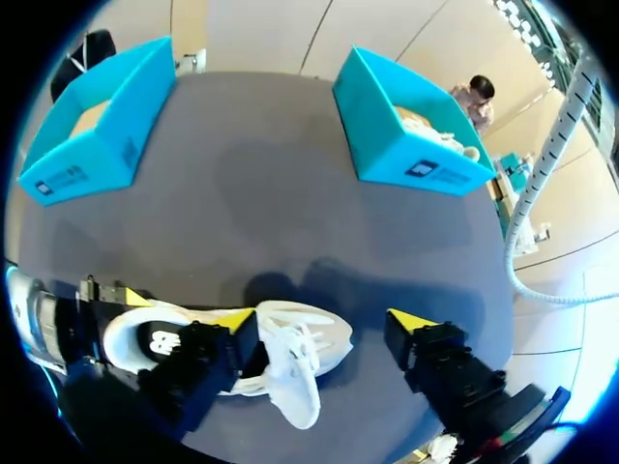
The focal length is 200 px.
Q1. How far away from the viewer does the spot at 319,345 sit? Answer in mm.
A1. 196mm.

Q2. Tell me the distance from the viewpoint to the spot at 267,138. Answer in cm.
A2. 32.0cm.

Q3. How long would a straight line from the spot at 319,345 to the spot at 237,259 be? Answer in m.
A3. 0.153m.

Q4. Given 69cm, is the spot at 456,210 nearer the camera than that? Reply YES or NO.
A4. YES.

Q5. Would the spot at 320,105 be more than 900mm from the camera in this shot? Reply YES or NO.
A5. NO.

